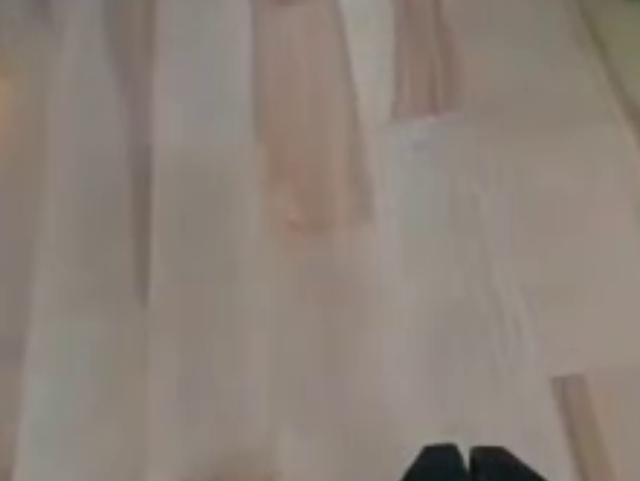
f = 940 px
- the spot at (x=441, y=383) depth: 29.4 cm.
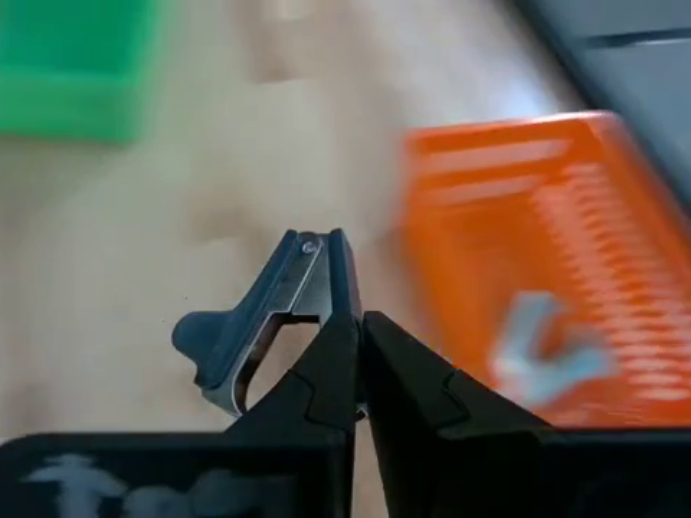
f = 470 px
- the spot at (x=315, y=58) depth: 29.8 cm.
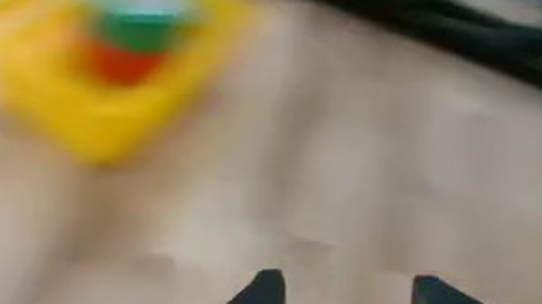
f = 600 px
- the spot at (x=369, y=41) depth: 50.3 cm.
